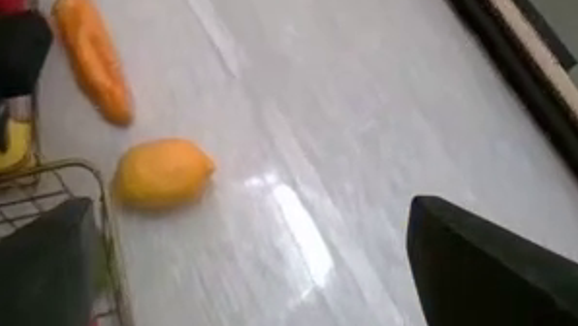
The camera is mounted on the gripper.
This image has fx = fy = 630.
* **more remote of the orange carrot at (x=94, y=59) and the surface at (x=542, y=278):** orange carrot at (x=94, y=59)
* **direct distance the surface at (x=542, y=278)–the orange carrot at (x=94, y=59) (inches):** 19
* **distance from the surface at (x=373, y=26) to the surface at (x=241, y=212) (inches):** 8
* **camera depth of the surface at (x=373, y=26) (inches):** 22
